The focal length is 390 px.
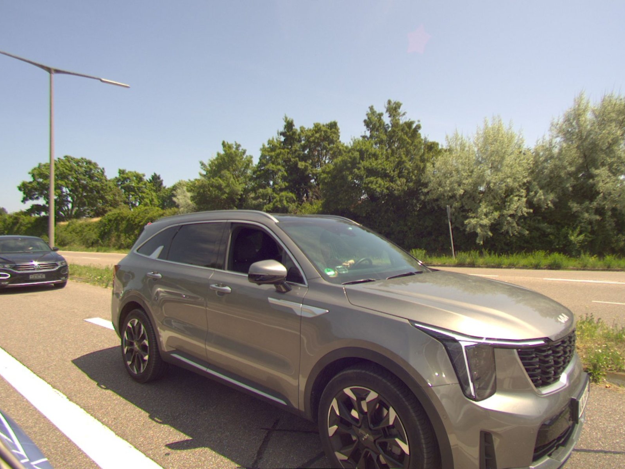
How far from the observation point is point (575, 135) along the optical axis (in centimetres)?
2162

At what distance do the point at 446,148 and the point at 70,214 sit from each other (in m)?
58.0

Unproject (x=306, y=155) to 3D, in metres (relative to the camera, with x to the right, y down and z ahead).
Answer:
(-0.45, -5.91, 30.18)

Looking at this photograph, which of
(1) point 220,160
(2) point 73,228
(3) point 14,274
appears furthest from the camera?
(2) point 73,228

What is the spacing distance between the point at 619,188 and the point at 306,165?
19.1m

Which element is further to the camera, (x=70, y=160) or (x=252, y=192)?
(x=70, y=160)

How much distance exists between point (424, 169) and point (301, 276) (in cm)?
2077

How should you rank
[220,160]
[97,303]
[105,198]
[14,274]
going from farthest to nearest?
[105,198]
[220,160]
[14,274]
[97,303]

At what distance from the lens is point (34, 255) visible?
11.3 meters

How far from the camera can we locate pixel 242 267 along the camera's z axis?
353cm

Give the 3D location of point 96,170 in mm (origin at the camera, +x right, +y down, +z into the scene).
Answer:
(-33601, -9609, 61087)

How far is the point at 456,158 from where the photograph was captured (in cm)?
2256

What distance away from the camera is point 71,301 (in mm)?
9258

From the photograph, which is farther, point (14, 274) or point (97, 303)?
point (14, 274)

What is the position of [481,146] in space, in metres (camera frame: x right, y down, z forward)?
(9.61, -4.86, 22.11)

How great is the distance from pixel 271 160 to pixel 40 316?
2436cm

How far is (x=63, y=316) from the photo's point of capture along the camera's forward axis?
751 centimetres

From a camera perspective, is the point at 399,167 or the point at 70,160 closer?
the point at 399,167

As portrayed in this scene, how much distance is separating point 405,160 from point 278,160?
9.95 m

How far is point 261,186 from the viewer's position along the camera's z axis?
96.8 feet

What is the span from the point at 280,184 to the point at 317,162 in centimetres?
690

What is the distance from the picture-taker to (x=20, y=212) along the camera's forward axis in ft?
226

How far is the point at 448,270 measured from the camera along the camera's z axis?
10.0 ft
